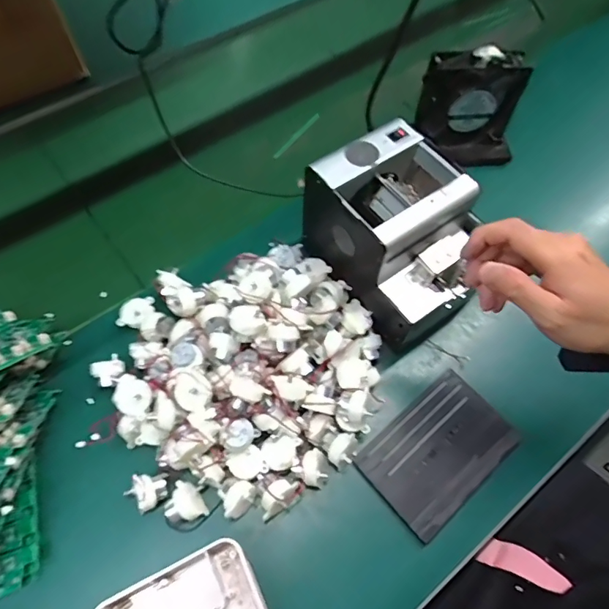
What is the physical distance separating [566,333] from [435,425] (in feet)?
0.608

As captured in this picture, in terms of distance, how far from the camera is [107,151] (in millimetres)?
645

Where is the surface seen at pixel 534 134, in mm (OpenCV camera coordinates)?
(352, -261, 688)

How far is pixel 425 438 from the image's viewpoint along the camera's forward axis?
46.0cm

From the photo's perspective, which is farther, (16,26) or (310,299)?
(16,26)

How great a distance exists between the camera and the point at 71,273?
2.265 ft

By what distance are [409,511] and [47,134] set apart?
0.718 meters

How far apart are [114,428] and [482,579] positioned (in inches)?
16.70

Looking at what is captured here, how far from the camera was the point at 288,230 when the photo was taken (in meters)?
0.637

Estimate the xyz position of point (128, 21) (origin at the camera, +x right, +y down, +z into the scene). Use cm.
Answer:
(-16.7, -26.8, 42.5)

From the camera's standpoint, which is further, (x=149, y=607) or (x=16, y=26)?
(x=16, y=26)

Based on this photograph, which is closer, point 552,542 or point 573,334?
point 573,334

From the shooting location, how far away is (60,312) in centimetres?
70.0

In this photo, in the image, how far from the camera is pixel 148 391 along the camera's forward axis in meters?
0.437

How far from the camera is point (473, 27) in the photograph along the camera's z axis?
78.5cm

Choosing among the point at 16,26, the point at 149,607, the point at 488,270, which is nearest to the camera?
the point at 488,270

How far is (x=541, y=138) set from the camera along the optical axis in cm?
67.7

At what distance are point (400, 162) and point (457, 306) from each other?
16.9 centimetres

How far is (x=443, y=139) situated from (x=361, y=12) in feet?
1.559

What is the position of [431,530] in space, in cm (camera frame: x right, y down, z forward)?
(11.7, 20.9, 41.6)

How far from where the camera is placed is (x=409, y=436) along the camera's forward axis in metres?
0.460

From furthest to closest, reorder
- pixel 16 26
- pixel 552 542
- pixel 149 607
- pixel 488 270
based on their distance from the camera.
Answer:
pixel 16 26 → pixel 552 542 → pixel 149 607 → pixel 488 270

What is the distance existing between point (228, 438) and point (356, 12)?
90.7 centimetres
